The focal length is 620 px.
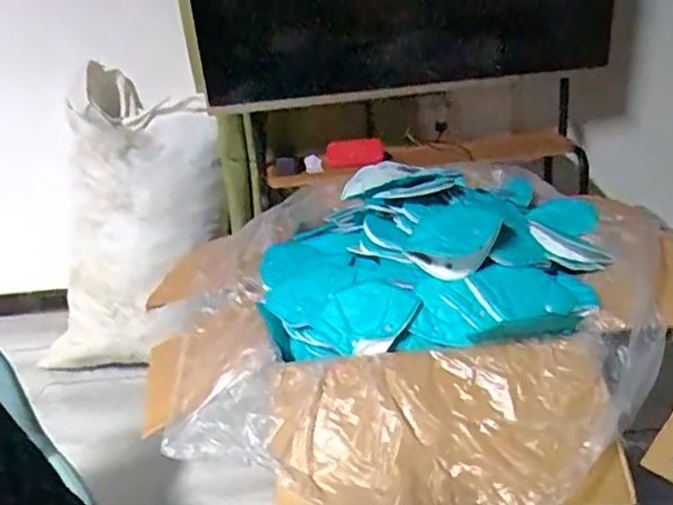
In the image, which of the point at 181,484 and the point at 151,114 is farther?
the point at 151,114

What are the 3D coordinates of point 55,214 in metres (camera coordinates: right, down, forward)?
(-0.691, -0.094, 1.591)

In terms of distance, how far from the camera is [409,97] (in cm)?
149.1

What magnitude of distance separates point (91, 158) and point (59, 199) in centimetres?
13.4

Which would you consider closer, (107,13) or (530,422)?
(530,422)

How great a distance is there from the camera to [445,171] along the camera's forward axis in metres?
0.91

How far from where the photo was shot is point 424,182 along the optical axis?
0.86 metres

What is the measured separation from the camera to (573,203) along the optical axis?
39.69 inches

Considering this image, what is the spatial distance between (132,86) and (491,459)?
1366mm

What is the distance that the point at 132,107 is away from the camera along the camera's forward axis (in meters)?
1.64

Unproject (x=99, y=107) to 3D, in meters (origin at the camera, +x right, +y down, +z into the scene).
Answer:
(-0.584, -0.359, 1.590)

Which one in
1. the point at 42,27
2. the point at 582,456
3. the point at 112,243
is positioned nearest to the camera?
the point at 582,456

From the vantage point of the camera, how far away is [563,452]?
0.66 meters

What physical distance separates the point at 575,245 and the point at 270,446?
1.617ft

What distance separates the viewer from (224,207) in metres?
1.57

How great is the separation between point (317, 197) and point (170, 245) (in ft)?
1.65

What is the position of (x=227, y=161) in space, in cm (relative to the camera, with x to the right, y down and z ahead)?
(-26.8, -22.5, 157.0)

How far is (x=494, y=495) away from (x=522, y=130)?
126.7 centimetres

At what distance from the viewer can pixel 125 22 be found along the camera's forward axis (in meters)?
1.66

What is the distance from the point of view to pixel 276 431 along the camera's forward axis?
701 millimetres

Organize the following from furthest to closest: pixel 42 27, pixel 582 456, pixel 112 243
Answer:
pixel 42 27, pixel 112 243, pixel 582 456

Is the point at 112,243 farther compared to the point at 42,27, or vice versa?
the point at 42,27

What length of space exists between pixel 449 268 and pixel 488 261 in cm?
5.4
